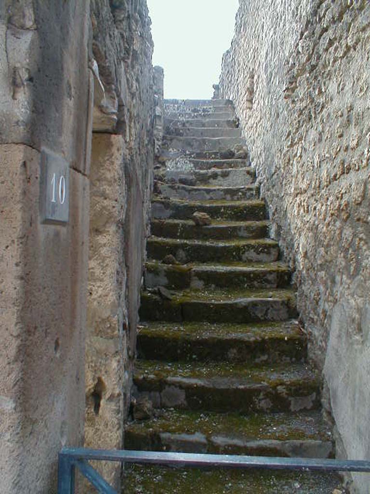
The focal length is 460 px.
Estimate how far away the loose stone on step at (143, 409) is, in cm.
277.5
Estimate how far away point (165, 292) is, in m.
3.604
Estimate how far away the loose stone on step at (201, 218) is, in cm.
449.6
